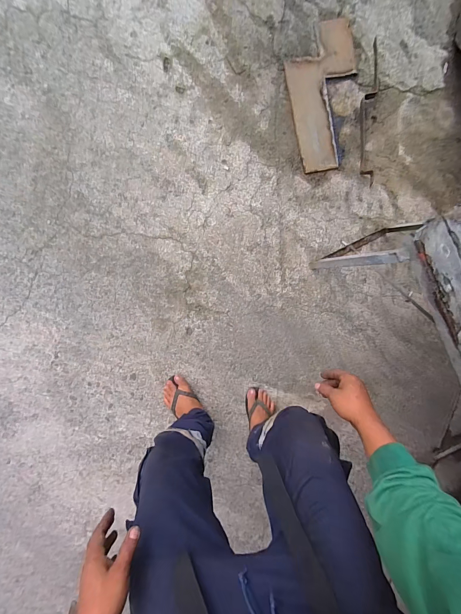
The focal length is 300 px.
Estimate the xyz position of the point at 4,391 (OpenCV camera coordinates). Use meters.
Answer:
(-0.801, 0.301, 1.053)

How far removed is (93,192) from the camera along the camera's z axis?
3.444 feet

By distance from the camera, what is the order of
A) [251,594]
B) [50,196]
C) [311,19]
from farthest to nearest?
1. [311,19]
2. [50,196]
3. [251,594]

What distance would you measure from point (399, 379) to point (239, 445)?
0.71 metres

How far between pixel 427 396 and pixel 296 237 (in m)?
0.86

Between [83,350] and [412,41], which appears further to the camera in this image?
[412,41]

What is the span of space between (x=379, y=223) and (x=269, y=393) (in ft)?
2.62

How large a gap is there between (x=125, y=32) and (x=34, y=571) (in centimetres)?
202.8

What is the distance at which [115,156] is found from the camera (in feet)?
3.47

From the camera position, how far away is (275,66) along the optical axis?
111.7 cm

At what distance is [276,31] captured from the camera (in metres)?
1.13

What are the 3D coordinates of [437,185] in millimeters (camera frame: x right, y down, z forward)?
(858, -502, 1231)

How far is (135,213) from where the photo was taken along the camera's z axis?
1.07 m

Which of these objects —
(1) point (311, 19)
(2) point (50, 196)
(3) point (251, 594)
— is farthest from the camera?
(1) point (311, 19)

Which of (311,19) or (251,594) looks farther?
(311,19)

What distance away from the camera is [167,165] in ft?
3.53

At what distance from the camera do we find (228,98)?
1101 mm

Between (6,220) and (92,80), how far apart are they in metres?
0.58

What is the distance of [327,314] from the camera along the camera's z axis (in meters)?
1.16

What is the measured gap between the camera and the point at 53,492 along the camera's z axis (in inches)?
43.62

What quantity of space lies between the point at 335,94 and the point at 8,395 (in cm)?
164.5

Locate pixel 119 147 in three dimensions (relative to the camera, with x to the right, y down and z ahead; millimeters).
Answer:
(-397, -571, 1061)
